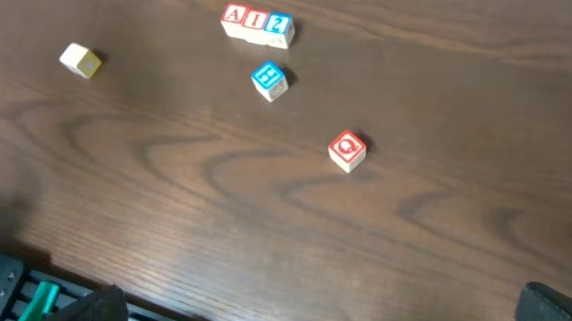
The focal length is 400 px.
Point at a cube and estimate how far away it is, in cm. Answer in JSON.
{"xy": [78, 58], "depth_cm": 51.8}
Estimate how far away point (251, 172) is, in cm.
47.0
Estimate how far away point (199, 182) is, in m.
0.473
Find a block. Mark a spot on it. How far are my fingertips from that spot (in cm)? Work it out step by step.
Where the fingertips would meet: pixel (315, 314), depth ≈ 9.5 cm
Block: pixel (348, 146), depth ≈ 43.5 cm
Ahead = object depth - fingertip depth = 43.5 - 9.5 = 34.0 cm
Right of the fingertips ≈ 3.6 cm
Down from the fingertips ≈ -5.8 cm
Distance = sqrt(ahead^2 + right^2 + down^2) = sqrt(34.0^2 + 3.6^2 + (-5.8)^2) = 34.7 cm
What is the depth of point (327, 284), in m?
0.418
